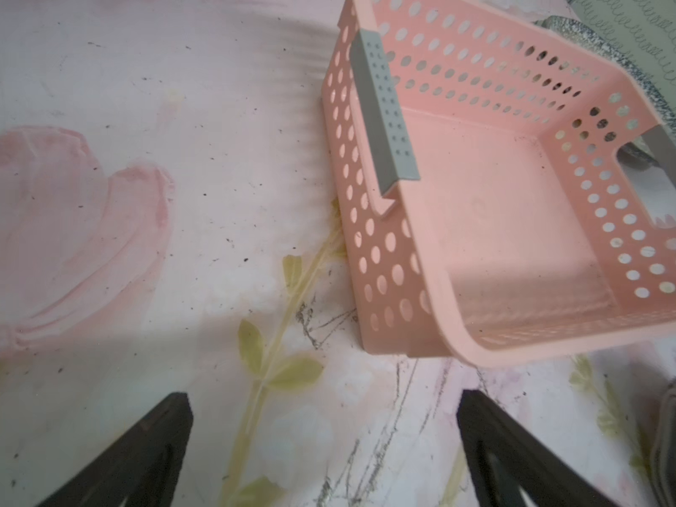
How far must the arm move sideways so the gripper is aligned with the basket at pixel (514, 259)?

Around 6.2 inches to the right.

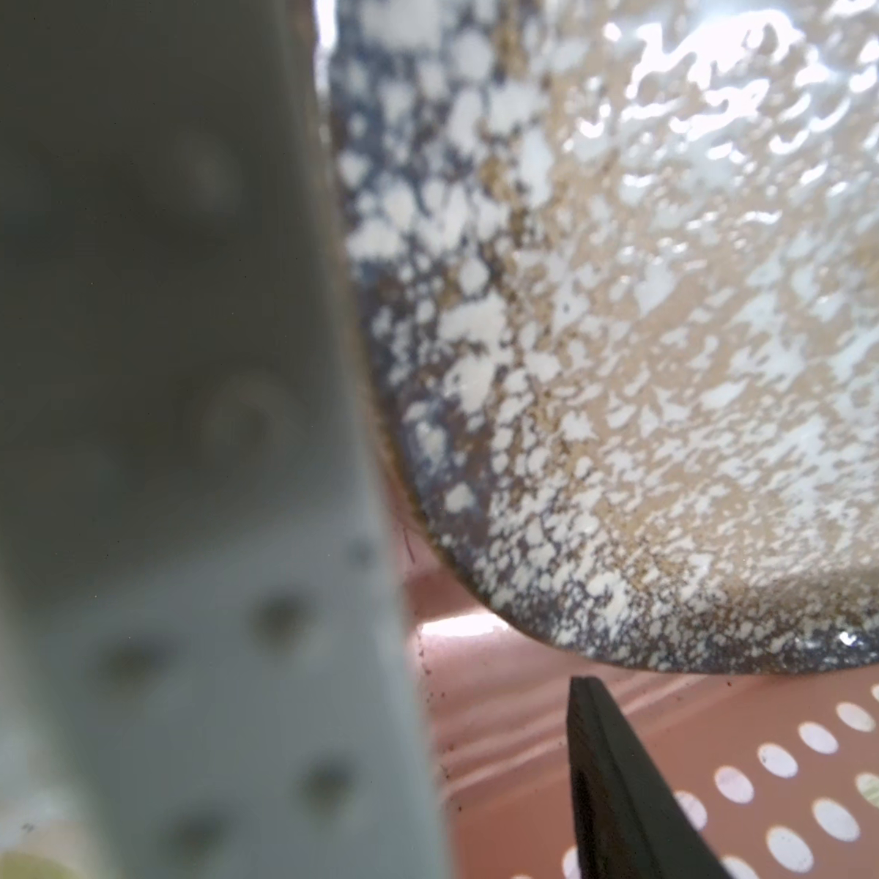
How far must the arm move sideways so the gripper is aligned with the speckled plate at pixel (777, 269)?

Around 1.8 inches to the right.

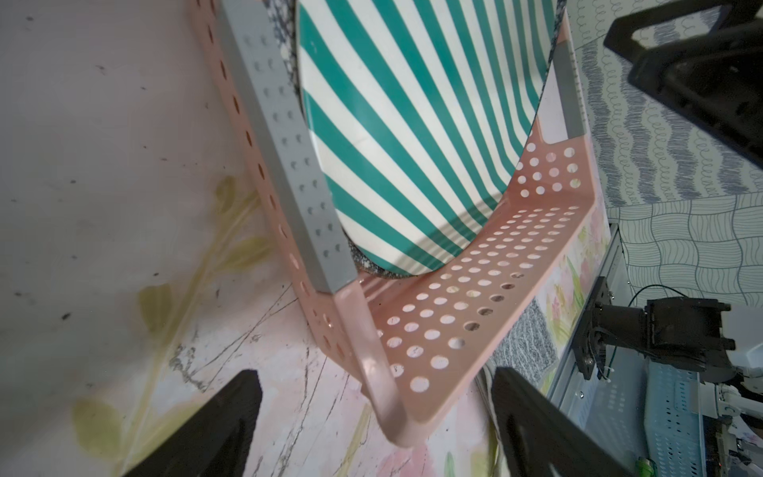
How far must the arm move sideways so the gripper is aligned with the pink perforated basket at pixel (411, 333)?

Around 0.8 inches to the right.

